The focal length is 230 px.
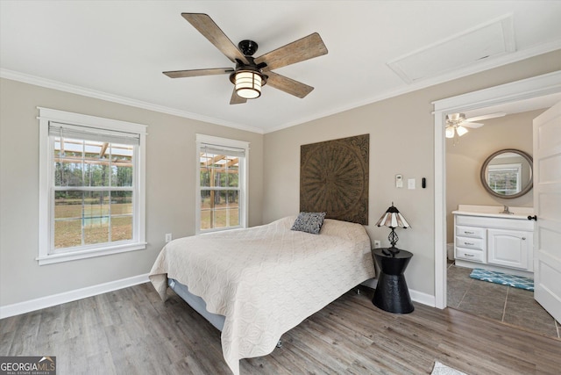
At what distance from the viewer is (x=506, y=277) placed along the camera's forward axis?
3316 millimetres

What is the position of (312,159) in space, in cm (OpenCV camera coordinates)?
(53, -46, 379)

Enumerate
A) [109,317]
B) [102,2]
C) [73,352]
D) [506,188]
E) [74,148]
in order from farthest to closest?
[506,188] → [74,148] → [109,317] → [73,352] → [102,2]

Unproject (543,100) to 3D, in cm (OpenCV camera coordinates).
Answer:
(367, -121, 322)

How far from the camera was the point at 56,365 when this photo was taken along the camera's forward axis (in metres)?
1.69

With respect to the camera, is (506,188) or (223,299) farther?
(506,188)

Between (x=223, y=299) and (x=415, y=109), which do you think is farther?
(x=415, y=109)

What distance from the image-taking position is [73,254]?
8.96ft

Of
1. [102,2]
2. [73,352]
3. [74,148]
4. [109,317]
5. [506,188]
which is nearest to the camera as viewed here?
[102,2]

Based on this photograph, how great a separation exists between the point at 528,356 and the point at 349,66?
9.30 ft

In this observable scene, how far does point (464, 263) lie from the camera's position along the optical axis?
12.7 ft

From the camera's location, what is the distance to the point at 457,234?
3.90m

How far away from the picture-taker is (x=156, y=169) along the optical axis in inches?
133

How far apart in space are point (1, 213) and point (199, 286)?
2.28 metres

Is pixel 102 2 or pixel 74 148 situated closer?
pixel 102 2

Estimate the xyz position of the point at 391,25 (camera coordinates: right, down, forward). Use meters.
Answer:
(0.83, -1.21, 1.72)

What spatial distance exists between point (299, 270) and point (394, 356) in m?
0.96

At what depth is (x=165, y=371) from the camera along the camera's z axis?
5.41 ft

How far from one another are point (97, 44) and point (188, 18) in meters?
1.27

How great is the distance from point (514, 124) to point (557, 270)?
105 inches

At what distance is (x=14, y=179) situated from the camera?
2436mm

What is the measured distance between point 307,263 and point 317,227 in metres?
1.12

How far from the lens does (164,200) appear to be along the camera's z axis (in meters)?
3.45
